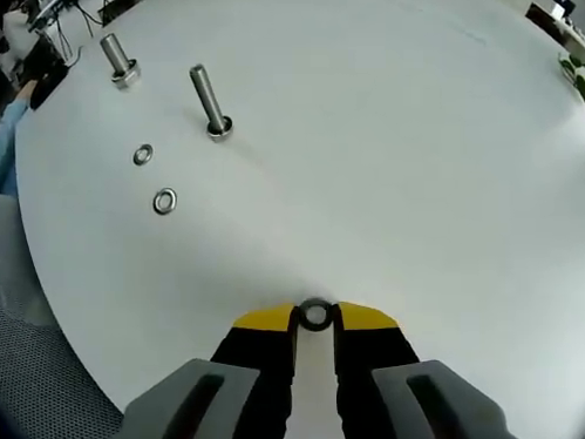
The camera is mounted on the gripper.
What margin of depth does the big white table at (407, 127) have over the small round washer at (315, 315)?
Close to 1.4 in.

I'm checking: the tall threaded stud at (209, 101) further than 8.6 in from the camera? Answer yes or no.
No.

For this image, determine the depth of the point at (412, 36).
8.2 in from the camera.

Q: distance between the point at (274, 238) and the tall threaded stud at (209, 101)?
Around 3.7 in.

The point at (464, 264) — depth?
Depth: 5.1 in.

The big white table at (407, 127) to the small round washer at (315, 315), how far?
Roughly 5.7 in in a straight line.

